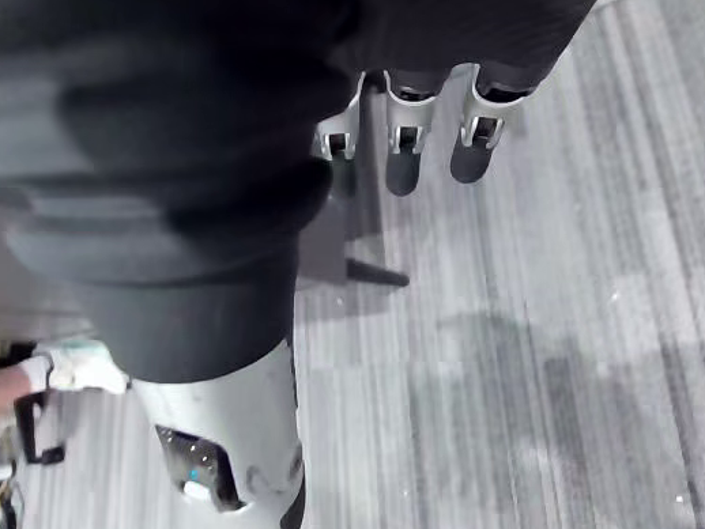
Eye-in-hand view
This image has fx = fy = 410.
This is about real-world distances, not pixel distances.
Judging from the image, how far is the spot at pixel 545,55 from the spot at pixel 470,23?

0.025m

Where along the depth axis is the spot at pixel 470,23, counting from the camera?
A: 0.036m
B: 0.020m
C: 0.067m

C

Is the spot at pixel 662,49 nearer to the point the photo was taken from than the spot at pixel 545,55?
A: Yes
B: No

B

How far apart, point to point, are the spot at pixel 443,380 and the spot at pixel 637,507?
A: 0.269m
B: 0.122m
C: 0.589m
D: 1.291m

A

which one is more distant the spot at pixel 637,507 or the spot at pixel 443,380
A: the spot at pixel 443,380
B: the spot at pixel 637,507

A

